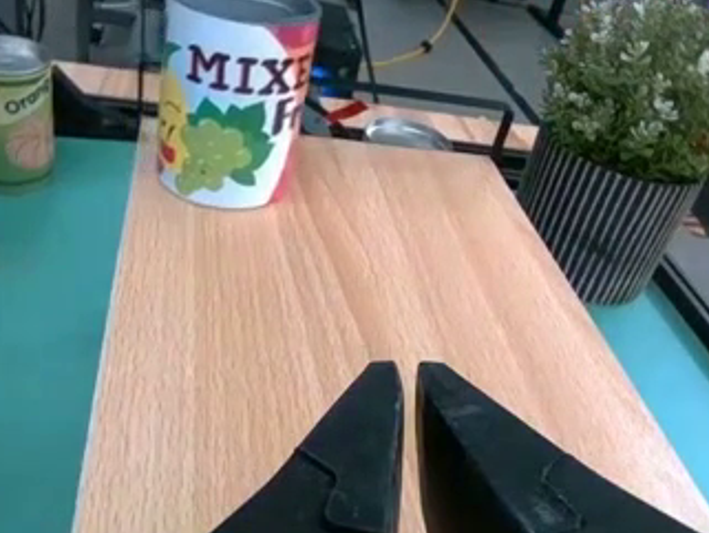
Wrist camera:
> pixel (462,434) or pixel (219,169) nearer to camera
Pixel (462,434)
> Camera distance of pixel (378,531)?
About 0.061 m
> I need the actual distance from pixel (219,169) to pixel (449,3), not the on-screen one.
About 4.291 m
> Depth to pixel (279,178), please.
About 0.320 m
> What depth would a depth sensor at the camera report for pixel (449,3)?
About 4.270 m
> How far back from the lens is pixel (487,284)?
About 0.312 m
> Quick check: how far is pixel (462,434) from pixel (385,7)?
About 4.311 m
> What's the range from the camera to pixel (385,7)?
About 4.122 m
